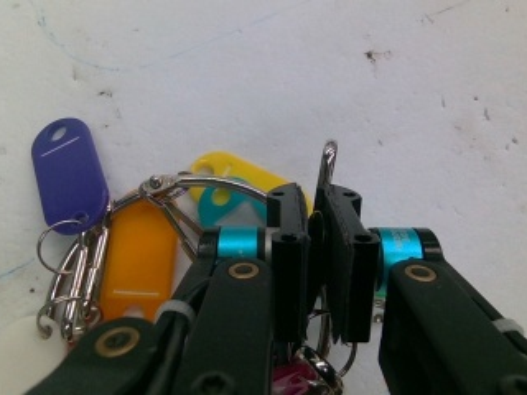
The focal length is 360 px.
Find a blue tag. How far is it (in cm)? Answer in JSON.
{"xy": [74, 193], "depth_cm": 11.8}
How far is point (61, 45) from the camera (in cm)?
14.4
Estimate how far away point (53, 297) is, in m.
0.113
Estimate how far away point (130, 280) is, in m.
0.112
